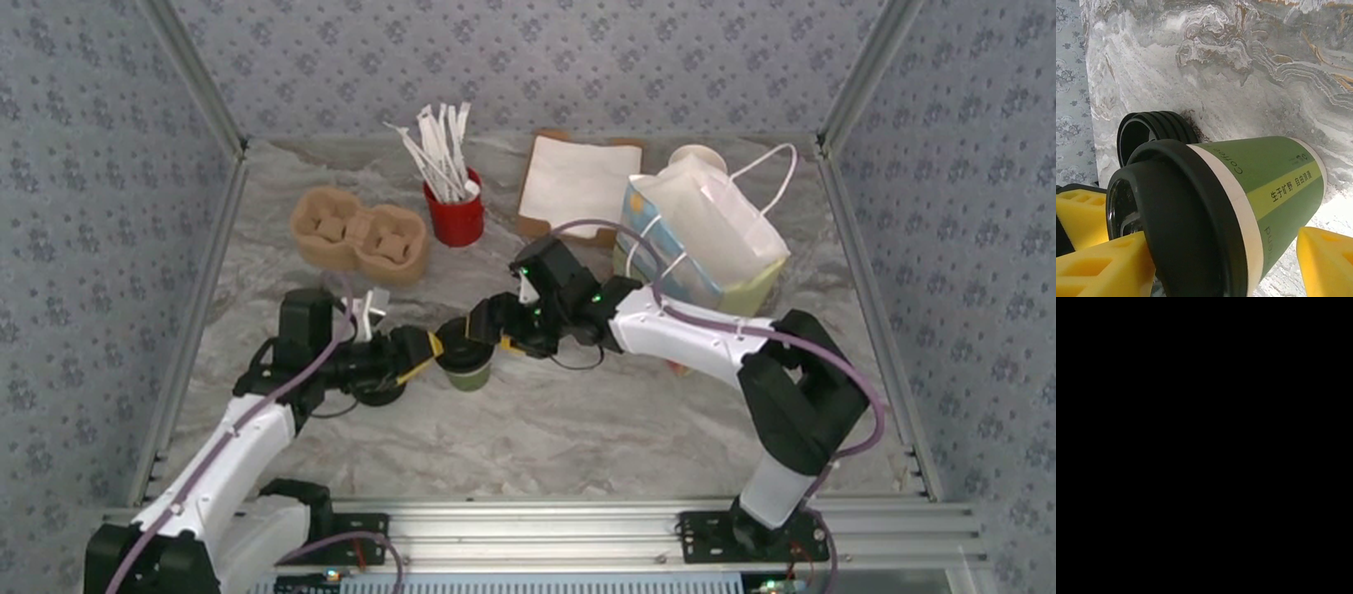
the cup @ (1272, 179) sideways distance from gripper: 22 mm right
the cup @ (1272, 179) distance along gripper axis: 26 mm
